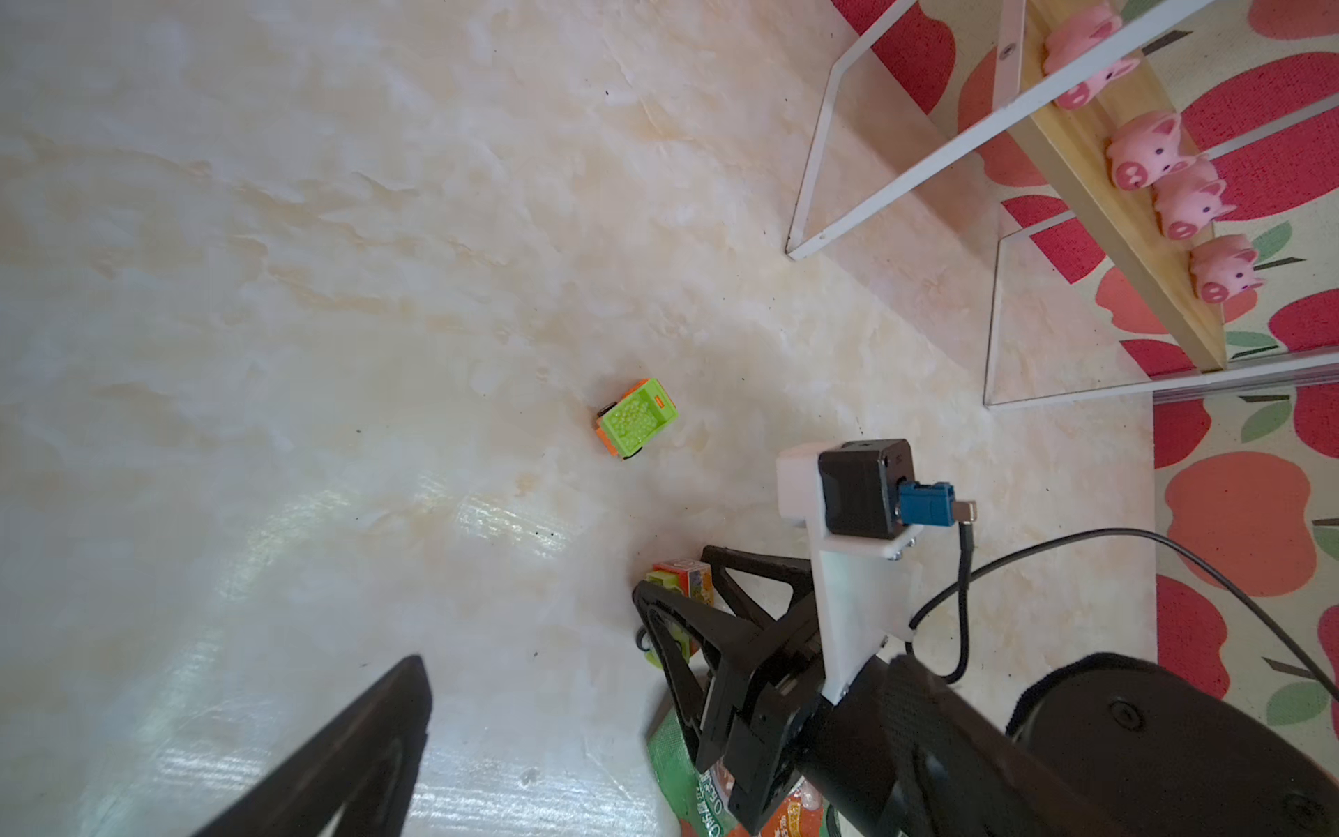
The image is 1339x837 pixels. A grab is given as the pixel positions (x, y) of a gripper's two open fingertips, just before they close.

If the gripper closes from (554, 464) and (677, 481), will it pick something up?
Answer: No

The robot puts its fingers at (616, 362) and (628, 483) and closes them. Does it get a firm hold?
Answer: Yes

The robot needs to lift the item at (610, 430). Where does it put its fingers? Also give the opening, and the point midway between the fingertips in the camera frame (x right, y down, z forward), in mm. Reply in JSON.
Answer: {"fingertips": [[601, 386], [646, 457]], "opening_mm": 47, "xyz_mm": [-20, 8, 274]}

